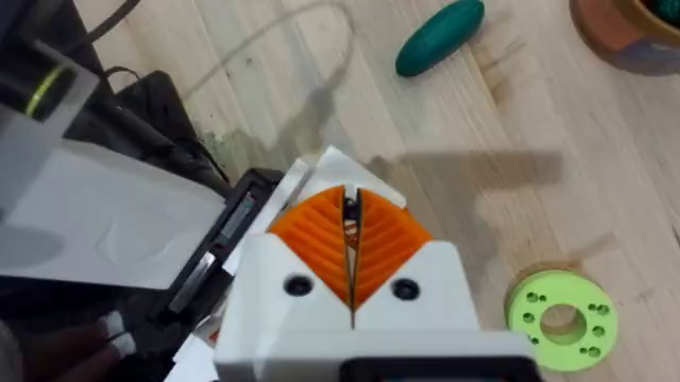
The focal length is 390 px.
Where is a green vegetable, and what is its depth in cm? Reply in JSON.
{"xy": [441, 38], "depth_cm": 33.6}
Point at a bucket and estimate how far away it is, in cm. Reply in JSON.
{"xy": [627, 31], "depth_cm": 28.1}
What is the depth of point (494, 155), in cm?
36.4
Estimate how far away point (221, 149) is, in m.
0.41
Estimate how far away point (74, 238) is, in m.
0.15
